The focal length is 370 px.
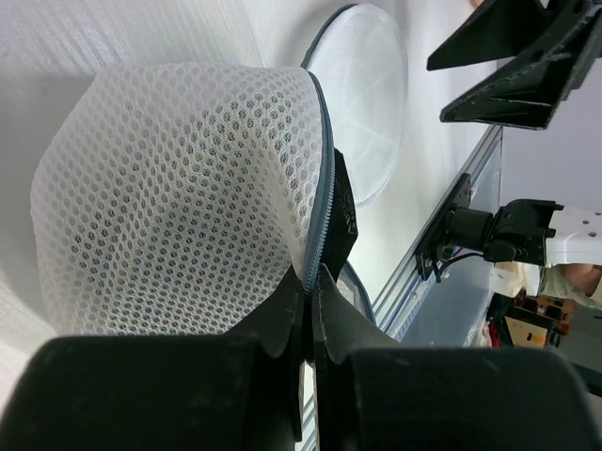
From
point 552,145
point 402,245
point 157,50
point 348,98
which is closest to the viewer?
point 157,50

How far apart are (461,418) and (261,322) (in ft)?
0.203

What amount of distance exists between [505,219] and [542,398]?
53.9 centimetres

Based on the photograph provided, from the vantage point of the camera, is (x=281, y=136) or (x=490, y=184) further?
(x=490, y=184)

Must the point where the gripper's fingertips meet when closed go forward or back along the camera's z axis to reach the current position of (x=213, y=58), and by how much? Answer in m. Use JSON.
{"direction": "forward", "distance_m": 0.057}

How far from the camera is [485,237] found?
1.727ft

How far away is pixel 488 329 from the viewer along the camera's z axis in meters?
1.258

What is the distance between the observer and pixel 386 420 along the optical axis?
29 mm

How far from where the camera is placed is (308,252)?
0.356 ft

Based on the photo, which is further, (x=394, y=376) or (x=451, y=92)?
(x=451, y=92)

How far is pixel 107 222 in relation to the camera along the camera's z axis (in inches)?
4.78

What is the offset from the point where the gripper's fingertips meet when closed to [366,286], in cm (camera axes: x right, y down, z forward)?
(6.9, 5.1, 27.9)

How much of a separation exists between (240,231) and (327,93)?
201 mm

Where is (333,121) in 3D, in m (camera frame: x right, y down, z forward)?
(0.023, -0.087, 0.306)

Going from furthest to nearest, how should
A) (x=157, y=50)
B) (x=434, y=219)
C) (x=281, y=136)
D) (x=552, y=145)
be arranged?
(x=552, y=145) > (x=434, y=219) > (x=157, y=50) > (x=281, y=136)

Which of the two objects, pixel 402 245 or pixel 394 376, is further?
pixel 402 245

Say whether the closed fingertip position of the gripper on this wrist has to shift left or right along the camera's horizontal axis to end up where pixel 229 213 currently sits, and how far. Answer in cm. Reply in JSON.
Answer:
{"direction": "left", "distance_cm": 2.7}

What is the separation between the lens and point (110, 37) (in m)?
0.164

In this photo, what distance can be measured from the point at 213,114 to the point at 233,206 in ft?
0.098

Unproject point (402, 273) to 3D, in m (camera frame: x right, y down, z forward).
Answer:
(0.133, 0.066, 0.506)

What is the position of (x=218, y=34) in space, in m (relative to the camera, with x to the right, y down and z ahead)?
(-0.049, -0.108, 0.206)

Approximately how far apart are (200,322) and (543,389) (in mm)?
119

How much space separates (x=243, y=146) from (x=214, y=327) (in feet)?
0.217

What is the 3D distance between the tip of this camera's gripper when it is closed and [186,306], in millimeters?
48

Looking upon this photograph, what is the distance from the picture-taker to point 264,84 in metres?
0.115

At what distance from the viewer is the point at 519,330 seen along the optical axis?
144.36 inches

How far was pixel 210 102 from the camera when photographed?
0.370ft
